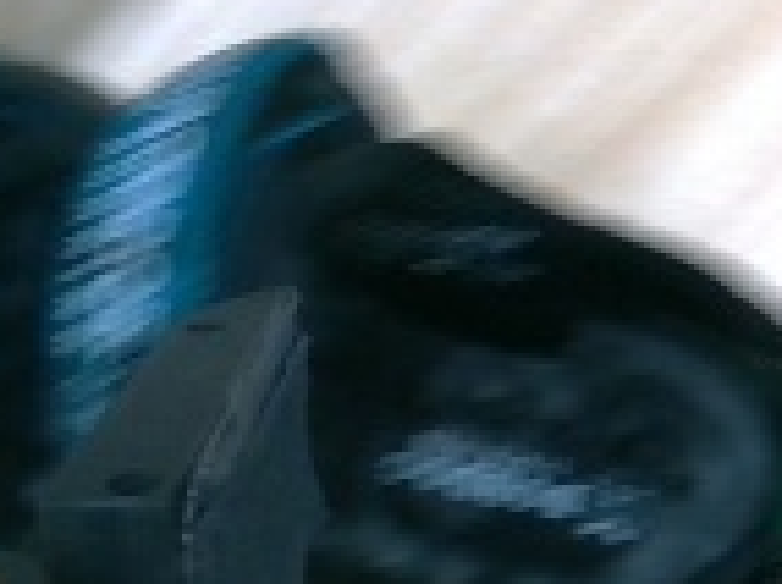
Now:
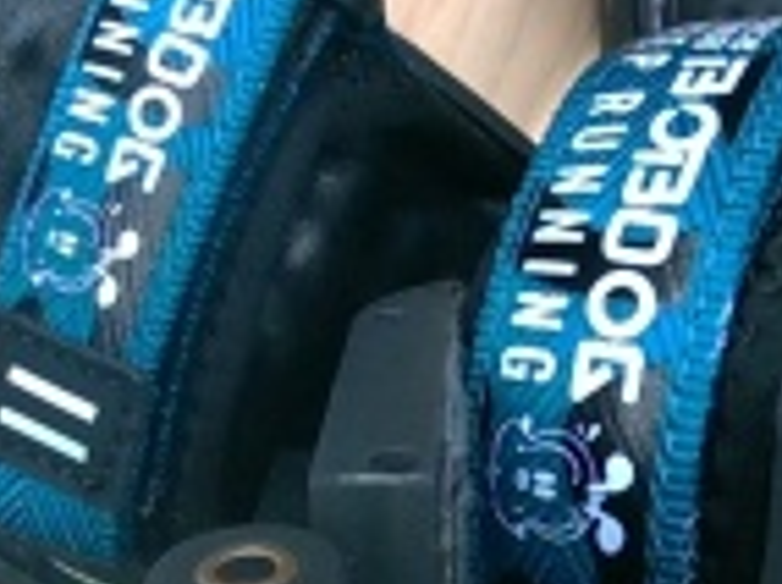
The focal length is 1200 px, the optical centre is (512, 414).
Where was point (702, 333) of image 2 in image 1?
moved
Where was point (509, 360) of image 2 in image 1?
moved
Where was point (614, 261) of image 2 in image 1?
moved
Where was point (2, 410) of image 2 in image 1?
moved
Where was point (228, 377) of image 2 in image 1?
moved
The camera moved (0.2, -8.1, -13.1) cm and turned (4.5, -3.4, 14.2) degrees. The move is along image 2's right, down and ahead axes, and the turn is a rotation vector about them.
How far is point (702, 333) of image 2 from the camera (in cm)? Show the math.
Same point in image 1: it moved, so can't triangulate
Depth by eye ≈ 9.5 cm
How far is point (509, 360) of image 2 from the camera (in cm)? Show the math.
Same point in image 1: it moved, so can't triangulate
Depth by eye ≈ 9.9 cm
